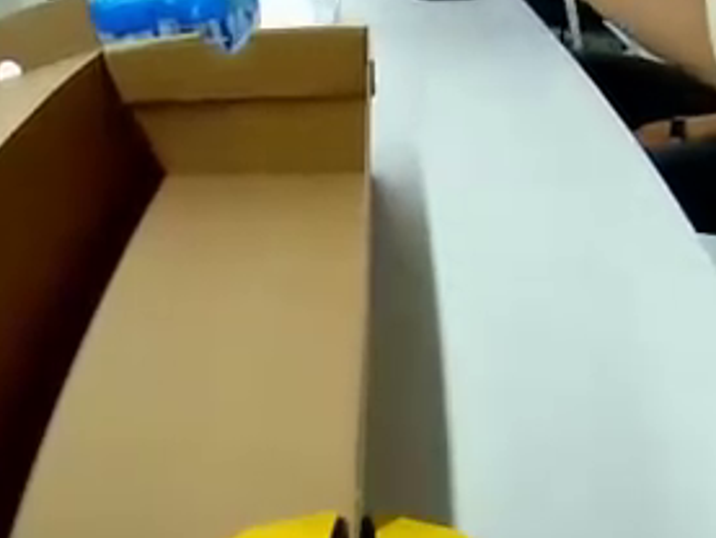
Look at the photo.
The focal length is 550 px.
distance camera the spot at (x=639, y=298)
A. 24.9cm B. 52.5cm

A

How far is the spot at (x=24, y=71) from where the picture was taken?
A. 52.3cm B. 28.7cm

B

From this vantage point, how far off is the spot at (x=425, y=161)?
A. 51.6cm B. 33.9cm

B

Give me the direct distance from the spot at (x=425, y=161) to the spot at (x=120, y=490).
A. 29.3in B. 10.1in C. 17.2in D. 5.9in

B

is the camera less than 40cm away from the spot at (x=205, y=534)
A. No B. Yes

B

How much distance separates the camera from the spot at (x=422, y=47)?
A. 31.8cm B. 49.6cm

B

